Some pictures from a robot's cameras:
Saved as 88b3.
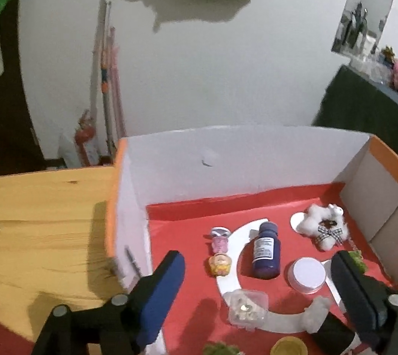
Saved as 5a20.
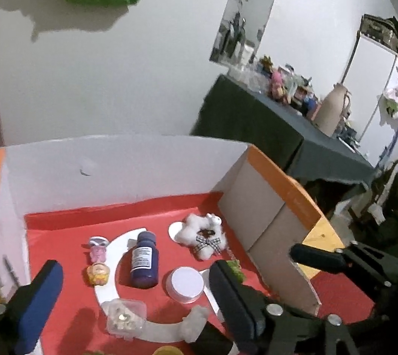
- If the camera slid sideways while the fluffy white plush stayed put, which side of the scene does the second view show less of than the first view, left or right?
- left
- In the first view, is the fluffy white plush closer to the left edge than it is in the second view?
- no
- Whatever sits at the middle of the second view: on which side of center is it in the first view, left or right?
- right
